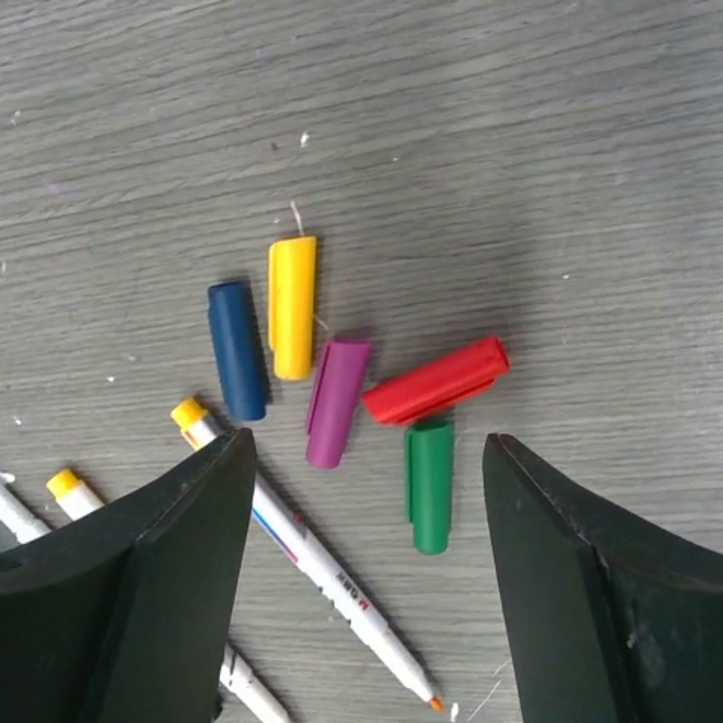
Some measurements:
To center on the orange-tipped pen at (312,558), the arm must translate left.
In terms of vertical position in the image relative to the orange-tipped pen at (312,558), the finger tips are further up.
